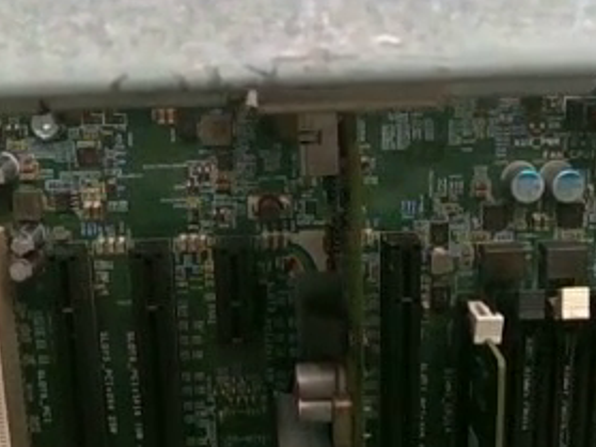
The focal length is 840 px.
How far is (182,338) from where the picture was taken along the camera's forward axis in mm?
214

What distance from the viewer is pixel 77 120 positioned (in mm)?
200

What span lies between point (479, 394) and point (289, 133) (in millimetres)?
78

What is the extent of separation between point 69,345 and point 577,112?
138 millimetres

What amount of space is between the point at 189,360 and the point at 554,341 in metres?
0.093

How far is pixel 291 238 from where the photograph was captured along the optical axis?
20.9 centimetres

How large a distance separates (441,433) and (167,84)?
0.188 metres

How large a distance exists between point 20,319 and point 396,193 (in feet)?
0.326

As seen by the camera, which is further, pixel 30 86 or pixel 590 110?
pixel 590 110

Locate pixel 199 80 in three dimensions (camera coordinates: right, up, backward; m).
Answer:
(-0.006, 0.009, -0.051)

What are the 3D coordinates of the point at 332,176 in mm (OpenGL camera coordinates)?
(8, 11, -204)

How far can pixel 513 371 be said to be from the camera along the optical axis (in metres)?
0.216

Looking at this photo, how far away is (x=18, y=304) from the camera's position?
21.0cm

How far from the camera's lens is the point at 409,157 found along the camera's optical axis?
20.5 cm

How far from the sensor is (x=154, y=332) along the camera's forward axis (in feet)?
0.696

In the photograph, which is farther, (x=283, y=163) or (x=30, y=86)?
(x=283, y=163)

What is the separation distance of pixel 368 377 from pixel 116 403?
6.5 centimetres

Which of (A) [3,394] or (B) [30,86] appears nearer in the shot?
(B) [30,86]

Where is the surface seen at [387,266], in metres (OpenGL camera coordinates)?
(0.022, -0.010, -0.207)

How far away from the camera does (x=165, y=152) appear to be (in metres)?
0.203

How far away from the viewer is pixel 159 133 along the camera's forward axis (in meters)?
0.202
